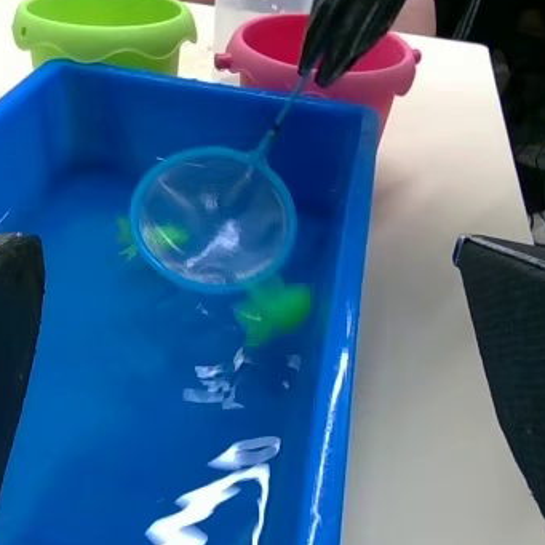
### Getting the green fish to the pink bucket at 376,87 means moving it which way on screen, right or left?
Right.

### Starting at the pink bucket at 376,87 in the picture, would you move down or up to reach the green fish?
Down.

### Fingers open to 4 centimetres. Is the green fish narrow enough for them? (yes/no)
Yes.

